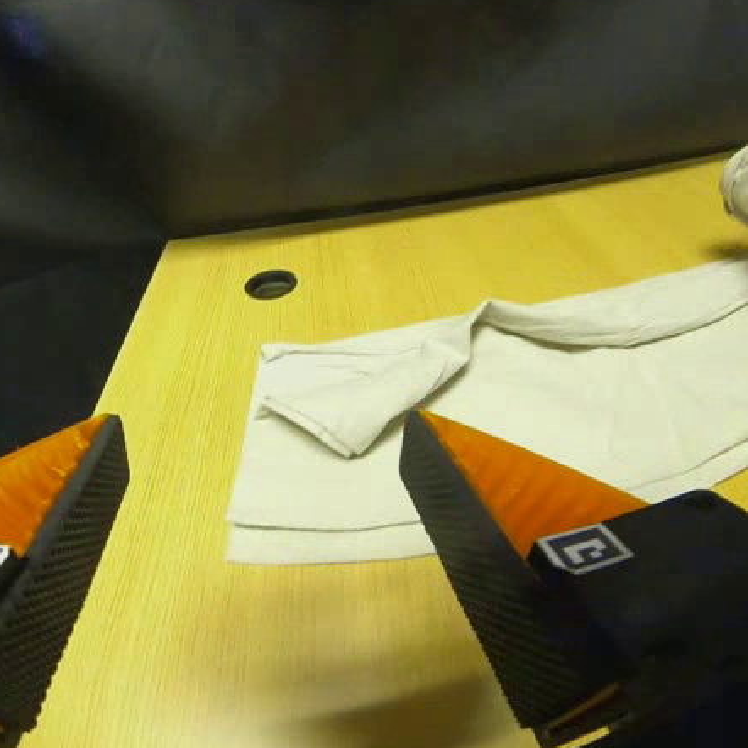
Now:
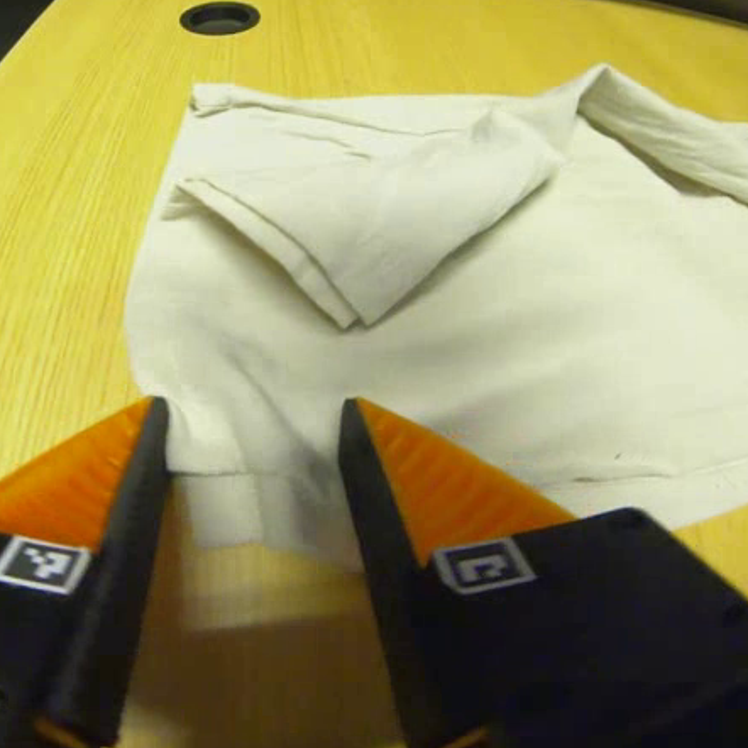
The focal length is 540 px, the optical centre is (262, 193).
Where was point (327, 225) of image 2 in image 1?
[334, 424]
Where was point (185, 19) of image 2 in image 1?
[248, 286]
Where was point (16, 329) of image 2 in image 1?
[180, 487]
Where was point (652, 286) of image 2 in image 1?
[534, 430]
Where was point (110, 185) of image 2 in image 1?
[220, 410]
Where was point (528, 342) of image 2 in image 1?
hidden
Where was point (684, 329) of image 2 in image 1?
[555, 451]
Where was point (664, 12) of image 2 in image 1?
[619, 182]
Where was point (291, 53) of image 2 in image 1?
[318, 307]
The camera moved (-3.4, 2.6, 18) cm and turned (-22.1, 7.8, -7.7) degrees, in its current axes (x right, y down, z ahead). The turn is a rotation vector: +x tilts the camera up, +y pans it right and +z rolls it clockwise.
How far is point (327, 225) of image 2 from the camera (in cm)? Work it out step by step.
Same point in image 1: (334, 424)
Lens distortion: too large to triangulate
Depth by eye ≈ 16.8 cm
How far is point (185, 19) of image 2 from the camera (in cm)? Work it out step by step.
Same point in image 1: (248, 286)
Lens distortion: too large to triangulate
Depth by eye ≈ 34.4 cm
